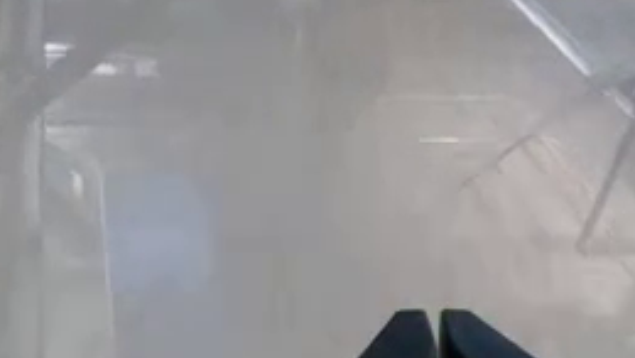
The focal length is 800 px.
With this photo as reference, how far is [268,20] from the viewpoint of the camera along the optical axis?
550mm

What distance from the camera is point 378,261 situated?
35.0 cm

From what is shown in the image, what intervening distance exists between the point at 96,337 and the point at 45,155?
0.123m

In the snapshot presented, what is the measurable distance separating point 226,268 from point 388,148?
0.442ft

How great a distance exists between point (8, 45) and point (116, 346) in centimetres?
24.6

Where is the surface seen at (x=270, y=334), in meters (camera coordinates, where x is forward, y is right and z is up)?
(0.304, -0.017, -0.059)

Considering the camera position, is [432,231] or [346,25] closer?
[432,231]

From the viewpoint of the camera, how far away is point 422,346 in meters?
0.092

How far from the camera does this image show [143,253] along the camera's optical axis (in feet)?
1.098

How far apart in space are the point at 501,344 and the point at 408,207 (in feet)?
0.975

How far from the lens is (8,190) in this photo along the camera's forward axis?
1.174 feet

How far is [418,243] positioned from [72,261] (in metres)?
0.148

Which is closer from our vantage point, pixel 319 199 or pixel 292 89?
pixel 319 199

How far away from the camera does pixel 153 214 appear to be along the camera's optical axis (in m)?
0.357

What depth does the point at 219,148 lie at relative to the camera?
41.1 centimetres

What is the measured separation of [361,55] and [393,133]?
0.096m

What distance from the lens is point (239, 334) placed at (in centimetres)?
30.2

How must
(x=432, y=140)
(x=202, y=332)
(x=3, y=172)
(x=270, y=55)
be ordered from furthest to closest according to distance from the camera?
(x=270, y=55)
(x=432, y=140)
(x=3, y=172)
(x=202, y=332)

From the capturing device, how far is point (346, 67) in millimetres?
509

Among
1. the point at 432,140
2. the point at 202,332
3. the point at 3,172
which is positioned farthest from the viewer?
the point at 432,140

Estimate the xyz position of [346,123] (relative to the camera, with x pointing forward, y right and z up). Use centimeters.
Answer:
(44.8, 1.7, 3.0)

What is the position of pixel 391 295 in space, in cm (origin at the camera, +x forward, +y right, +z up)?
(33.2, 3.1, -4.9)
